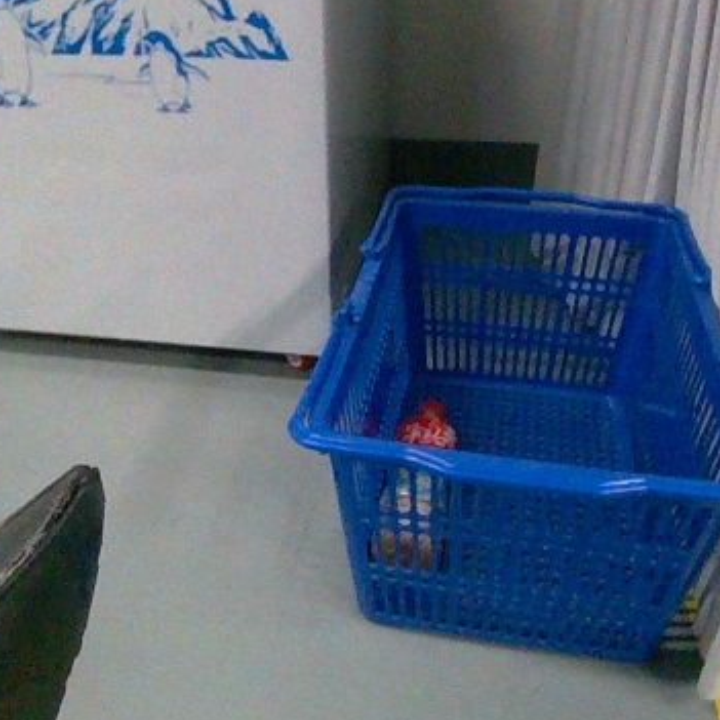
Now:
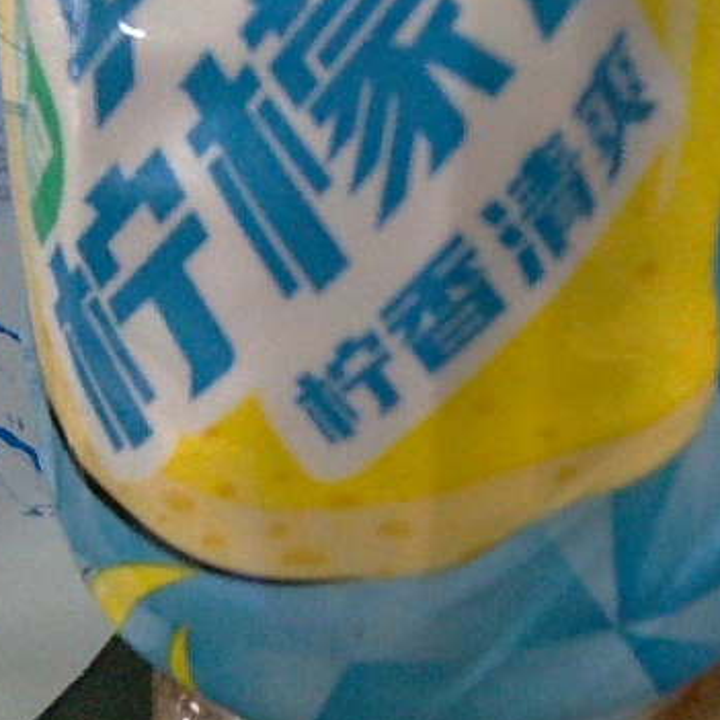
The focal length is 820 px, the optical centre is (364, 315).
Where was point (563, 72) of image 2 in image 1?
out of view
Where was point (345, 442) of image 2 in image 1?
out of view
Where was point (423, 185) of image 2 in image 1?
out of view
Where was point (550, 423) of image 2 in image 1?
out of view
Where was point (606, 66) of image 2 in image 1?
out of view
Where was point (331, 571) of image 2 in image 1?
out of view
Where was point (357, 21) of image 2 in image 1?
out of view
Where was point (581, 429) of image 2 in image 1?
out of view
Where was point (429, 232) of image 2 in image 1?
out of view
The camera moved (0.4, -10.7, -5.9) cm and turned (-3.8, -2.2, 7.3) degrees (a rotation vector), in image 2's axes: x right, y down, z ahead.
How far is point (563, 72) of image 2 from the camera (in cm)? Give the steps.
Match in image 1: out of view, so can't triangulate
Depth by eye ≈ 6.5 cm
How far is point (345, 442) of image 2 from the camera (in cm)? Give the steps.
Match in image 1: out of view, so can't triangulate
Depth by eye ≈ 6.6 cm
